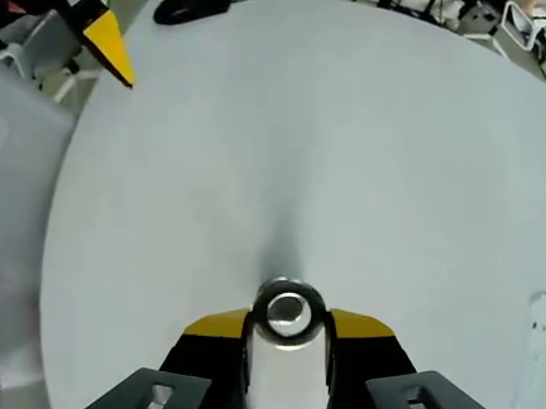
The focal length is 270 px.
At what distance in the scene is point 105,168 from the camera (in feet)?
0.763

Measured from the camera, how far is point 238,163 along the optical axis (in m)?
0.237

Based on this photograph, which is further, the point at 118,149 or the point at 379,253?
the point at 118,149

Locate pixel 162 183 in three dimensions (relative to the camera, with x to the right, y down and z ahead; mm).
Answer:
(-101, -18, 229)

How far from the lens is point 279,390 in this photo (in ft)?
0.600

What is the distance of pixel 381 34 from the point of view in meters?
0.300

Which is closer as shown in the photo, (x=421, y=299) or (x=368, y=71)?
(x=421, y=299)

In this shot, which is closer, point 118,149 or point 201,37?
point 118,149

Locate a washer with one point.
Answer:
(262,312)

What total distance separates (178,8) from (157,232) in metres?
0.296

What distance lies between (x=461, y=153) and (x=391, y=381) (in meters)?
0.291

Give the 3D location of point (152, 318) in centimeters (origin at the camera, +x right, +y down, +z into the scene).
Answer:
(-10.2, 9.7, 19.6)

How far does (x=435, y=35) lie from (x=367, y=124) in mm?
260

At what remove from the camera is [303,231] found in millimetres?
221

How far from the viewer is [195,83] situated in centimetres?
26.2

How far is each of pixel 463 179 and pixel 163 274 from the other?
1.033 feet

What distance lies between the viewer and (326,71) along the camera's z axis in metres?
0.272

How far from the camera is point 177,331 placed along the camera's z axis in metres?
0.195
